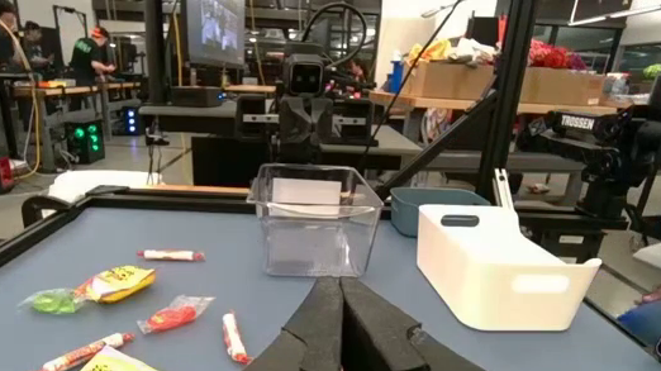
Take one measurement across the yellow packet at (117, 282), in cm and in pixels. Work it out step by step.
Real size ≈ 6.8 cm
Endpoints: (87, 296), (147, 270)
Size in pixels = √((147 - 87)² + (296 - 270)²) = 65 px
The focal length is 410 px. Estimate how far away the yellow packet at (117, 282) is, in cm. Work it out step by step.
Distance from the camera = focal length × real size / size in pixels = 410 × 6.8 / 65 = 42.9 cm
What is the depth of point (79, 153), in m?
4.614
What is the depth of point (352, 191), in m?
0.682
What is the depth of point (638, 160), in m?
0.717
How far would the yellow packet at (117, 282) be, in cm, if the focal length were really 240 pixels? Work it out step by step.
Distance from the camera = focal length × real size / size in pixels = 240 × 6.8 / 65 = 25.1 cm
